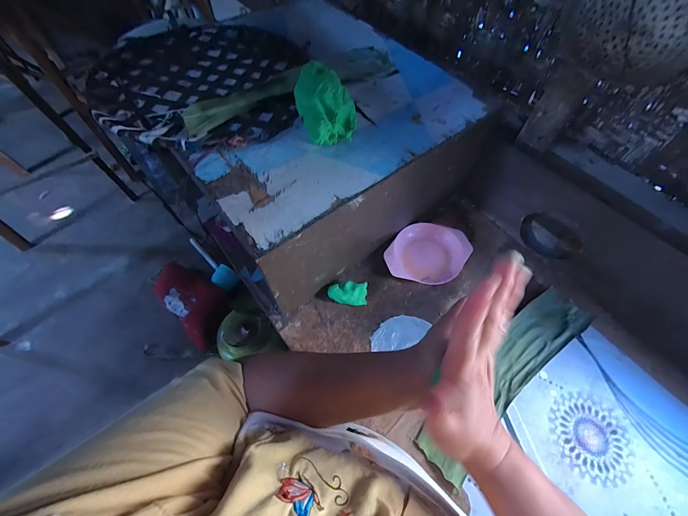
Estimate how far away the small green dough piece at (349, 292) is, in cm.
59.9
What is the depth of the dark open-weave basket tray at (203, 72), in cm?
55.5
